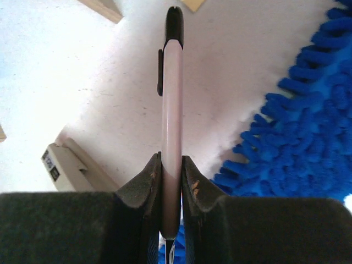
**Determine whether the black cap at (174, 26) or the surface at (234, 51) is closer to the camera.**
black cap at (174, 26)

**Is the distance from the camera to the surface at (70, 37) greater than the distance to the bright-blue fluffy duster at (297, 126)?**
Yes

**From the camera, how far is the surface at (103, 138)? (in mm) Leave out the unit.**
261

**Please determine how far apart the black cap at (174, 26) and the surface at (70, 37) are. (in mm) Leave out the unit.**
191

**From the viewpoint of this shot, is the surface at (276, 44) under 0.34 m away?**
Yes

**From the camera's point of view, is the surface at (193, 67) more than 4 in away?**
Yes

